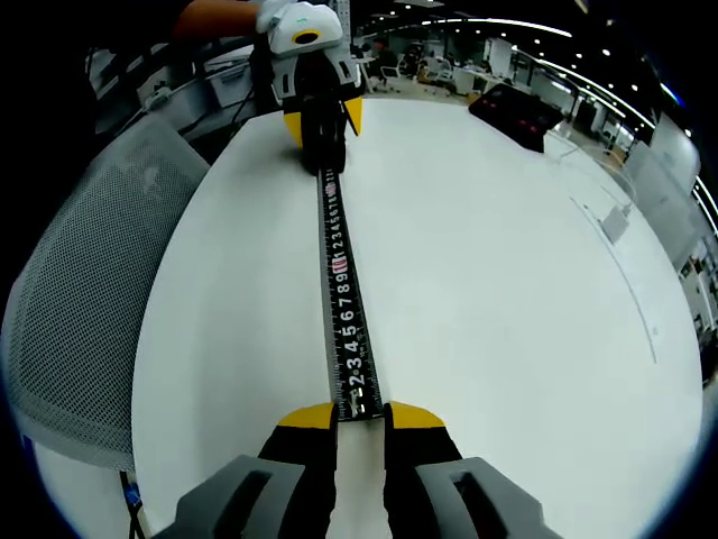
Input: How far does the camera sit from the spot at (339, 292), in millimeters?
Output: 157
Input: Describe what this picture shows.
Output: A black measuring tape with white numbers is stretched across a white table between a gripper in the foreground and another device with yellow-tipped fingers at the far side, with an office in the background.
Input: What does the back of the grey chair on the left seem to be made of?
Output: Mesh fabric
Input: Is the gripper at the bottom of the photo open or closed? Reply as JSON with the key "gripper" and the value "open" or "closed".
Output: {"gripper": "open"}
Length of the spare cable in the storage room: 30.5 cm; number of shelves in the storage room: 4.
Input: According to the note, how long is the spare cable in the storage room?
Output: The spare cable is 30.5 cm long.
